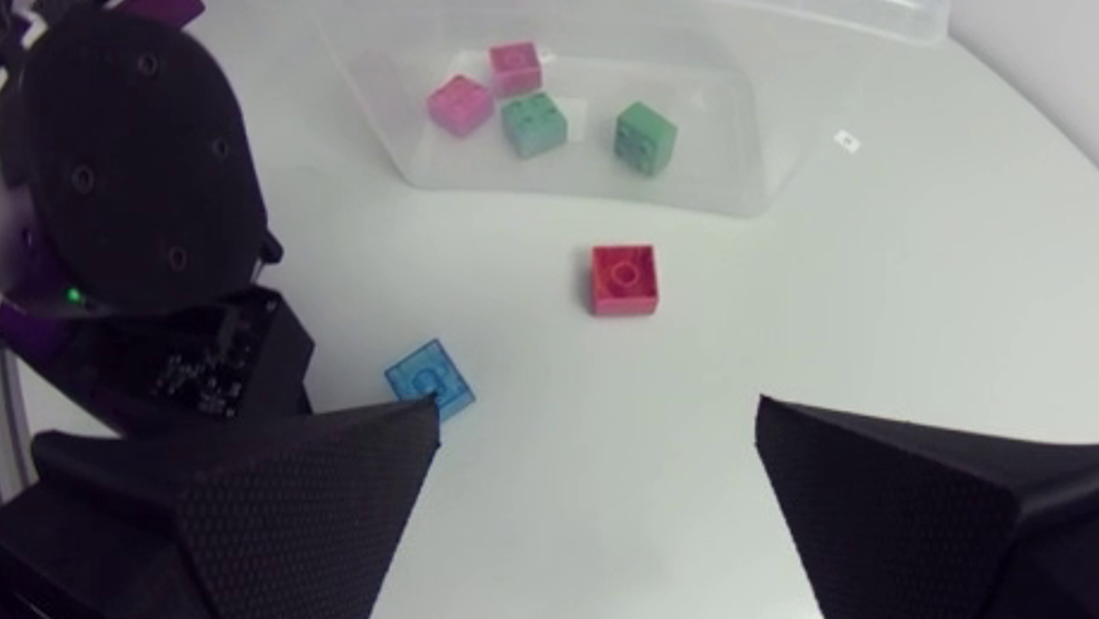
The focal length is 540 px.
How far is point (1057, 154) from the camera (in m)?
0.385
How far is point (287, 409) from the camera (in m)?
0.137
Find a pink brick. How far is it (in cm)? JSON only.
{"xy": [459, 103], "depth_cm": 24.9}
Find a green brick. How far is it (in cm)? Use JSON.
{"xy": [643, 132], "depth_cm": 25.9}
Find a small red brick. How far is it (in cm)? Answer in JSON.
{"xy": [622, 276], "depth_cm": 28.3}
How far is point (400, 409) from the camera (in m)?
0.098
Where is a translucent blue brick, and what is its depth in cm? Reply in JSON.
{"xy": [426, 374], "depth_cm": 24.4}
